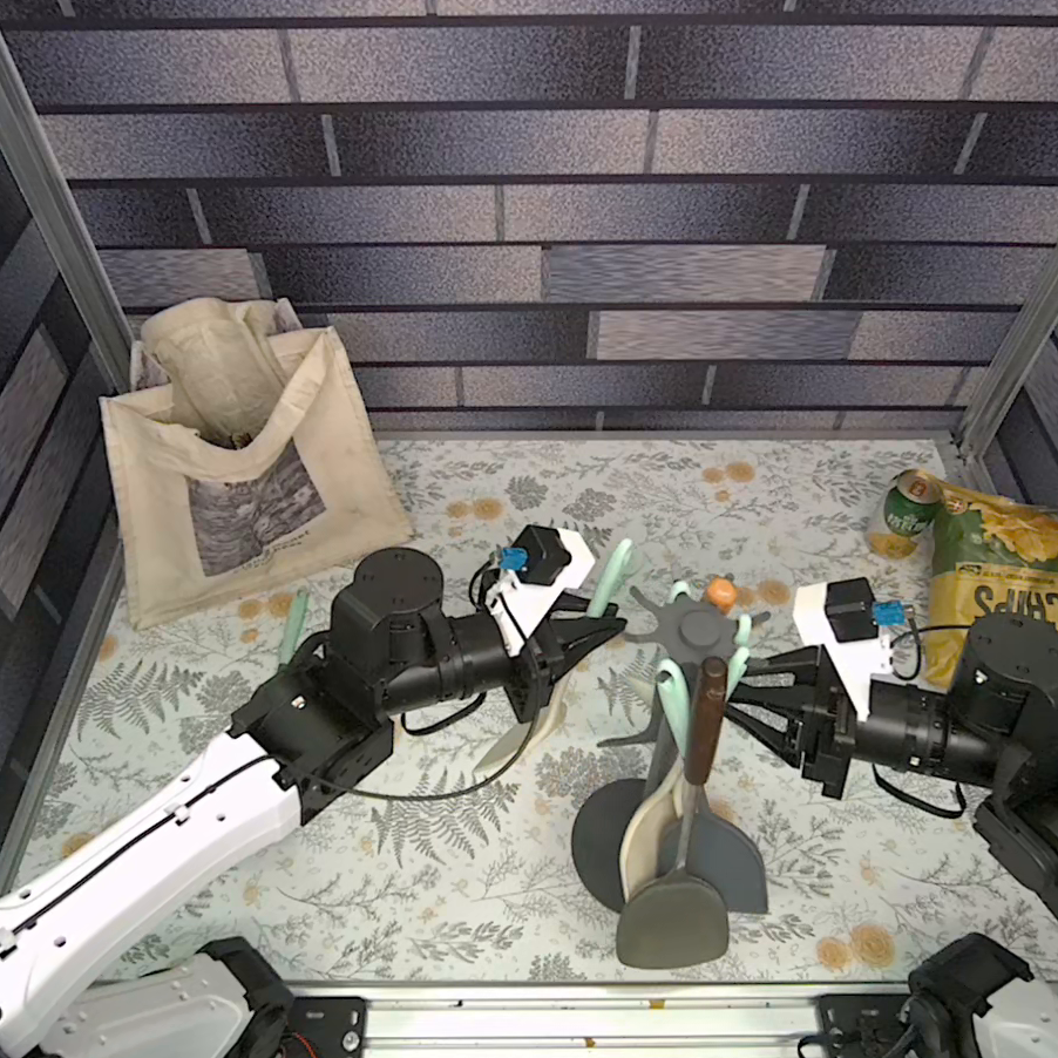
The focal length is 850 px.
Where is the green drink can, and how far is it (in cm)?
(915, 495), 102.2 cm
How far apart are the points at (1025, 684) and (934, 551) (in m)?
0.600
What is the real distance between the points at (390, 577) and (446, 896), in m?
0.450
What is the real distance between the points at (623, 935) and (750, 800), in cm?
23.9
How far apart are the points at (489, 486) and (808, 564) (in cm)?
43.7
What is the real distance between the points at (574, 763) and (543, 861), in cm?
10.9
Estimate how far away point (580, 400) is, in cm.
123.5
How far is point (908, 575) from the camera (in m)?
1.086
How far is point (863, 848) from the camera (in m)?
0.866
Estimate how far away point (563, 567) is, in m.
0.565
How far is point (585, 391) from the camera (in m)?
1.217
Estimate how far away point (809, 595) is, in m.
0.558
